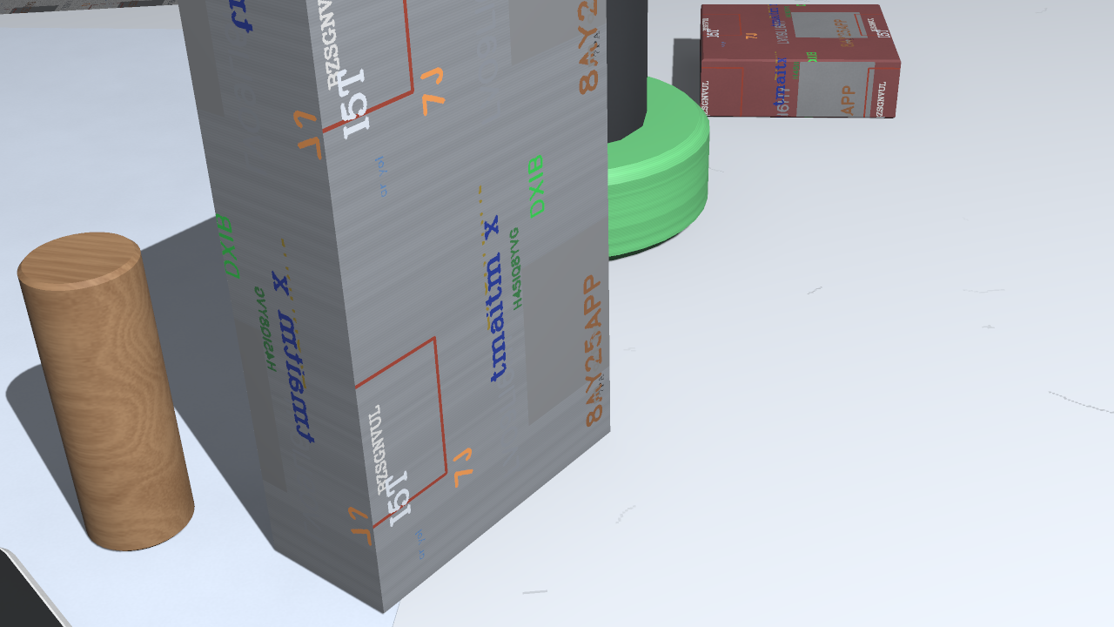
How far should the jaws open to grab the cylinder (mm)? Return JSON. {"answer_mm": 27}
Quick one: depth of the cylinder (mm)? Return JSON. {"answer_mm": 313}
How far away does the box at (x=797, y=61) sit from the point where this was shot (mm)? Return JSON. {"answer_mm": 557}
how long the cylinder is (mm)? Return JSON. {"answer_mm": 82}
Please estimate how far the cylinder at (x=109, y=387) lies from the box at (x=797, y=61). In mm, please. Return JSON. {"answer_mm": 343}
